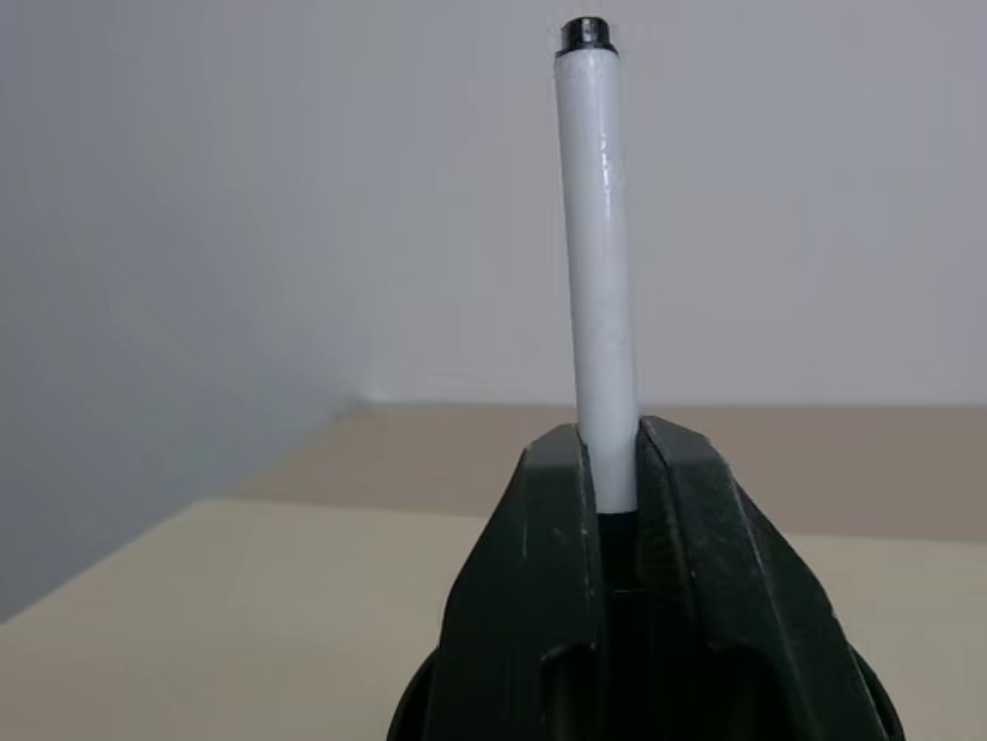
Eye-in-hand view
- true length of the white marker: 6 cm.
